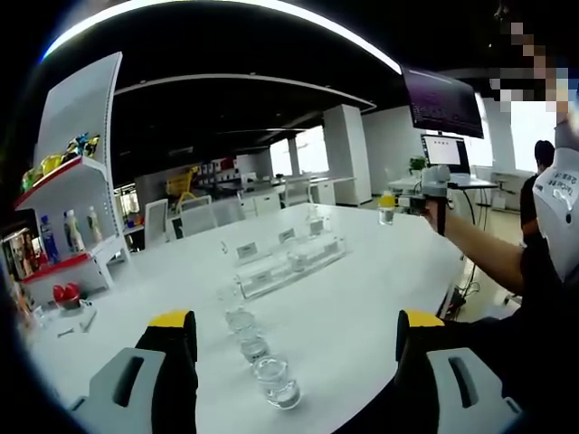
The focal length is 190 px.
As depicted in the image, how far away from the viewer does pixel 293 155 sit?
232.82 inches

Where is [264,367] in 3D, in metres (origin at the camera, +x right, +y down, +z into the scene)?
(-0.032, 0.153, 0.155)

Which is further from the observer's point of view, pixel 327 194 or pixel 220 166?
pixel 220 166

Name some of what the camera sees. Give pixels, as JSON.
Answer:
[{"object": "clear acrylic reagent rack", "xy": [288, 262]}]

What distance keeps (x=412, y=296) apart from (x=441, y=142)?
0.941 meters

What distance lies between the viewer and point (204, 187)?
5.100 m

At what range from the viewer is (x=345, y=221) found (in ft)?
3.023

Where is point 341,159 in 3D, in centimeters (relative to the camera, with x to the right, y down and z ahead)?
(113.7, -150.7, 447.6)

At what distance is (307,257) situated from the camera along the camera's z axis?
51.9 centimetres

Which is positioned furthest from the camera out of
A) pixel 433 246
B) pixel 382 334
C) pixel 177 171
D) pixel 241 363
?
pixel 177 171

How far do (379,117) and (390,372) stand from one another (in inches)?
226.33

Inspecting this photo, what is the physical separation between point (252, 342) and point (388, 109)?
571.0 centimetres

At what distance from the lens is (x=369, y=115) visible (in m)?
4.674

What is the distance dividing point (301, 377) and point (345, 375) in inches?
2.43

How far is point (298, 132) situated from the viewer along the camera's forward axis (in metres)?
5.543

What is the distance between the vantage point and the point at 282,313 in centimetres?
36.1

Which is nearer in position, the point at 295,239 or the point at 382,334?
the point at 382,334

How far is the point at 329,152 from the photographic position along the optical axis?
15.430 ft
